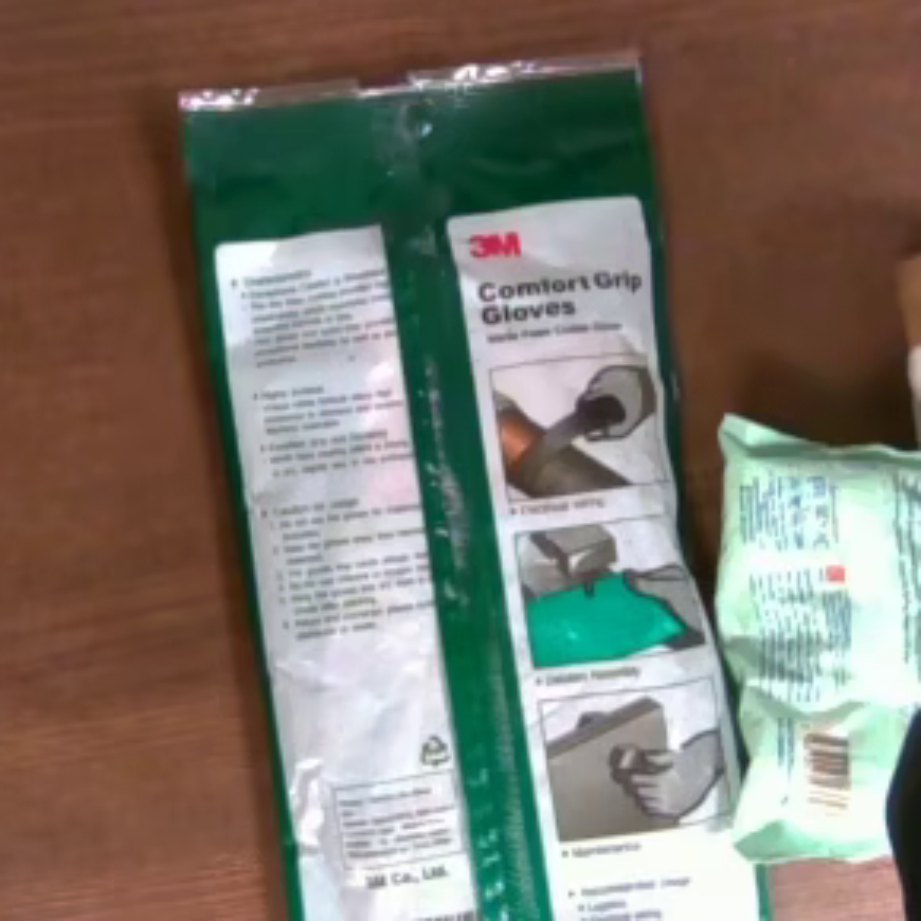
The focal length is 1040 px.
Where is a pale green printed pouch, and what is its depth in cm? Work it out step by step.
Location: (871, 525)
Opposite edges: (858, 855), (870, 445)
Span in the image = sqrt((870 - 858)**2 + (855 - 445)**2) = 410 px
Real span ~ 11.2 cm
Depth = focal length * real span / span in the image = 1040 * 11.2 / 410 = 28.4 cm
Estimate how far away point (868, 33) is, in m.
0.33
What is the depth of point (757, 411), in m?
0.32
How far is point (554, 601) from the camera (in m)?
0.29
